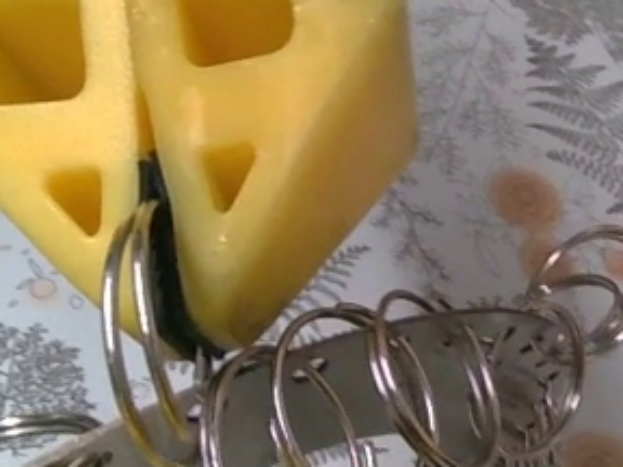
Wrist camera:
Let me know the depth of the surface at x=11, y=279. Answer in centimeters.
34.3 centimeters

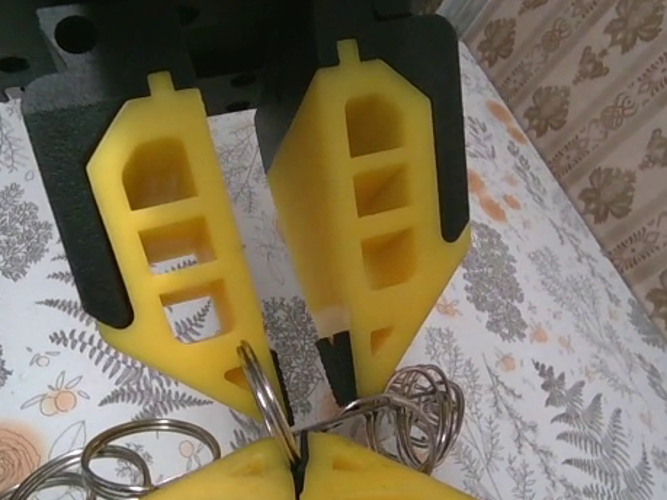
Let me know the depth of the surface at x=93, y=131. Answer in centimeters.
8.1 centimeters

